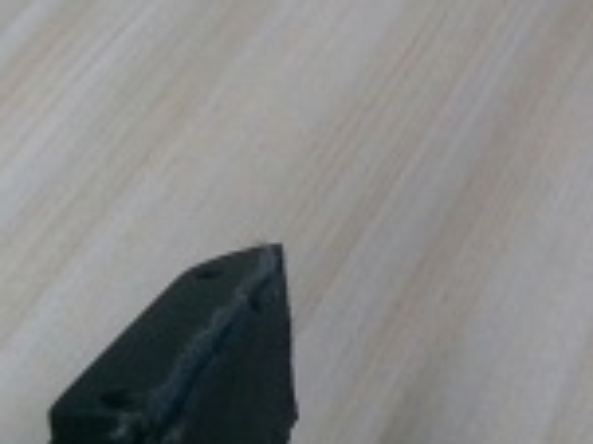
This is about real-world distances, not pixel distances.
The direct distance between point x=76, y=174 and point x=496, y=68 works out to 0.078 m.
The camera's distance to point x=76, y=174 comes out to 0.161 m.
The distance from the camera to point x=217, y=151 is 0.160 m.
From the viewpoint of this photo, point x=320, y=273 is 0.144 m away.
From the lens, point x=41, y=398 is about 0.139 m away.
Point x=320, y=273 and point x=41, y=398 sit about 0.045 m from each other.
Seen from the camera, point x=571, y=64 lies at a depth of 0.160 m.
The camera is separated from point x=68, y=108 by 0.170 m.
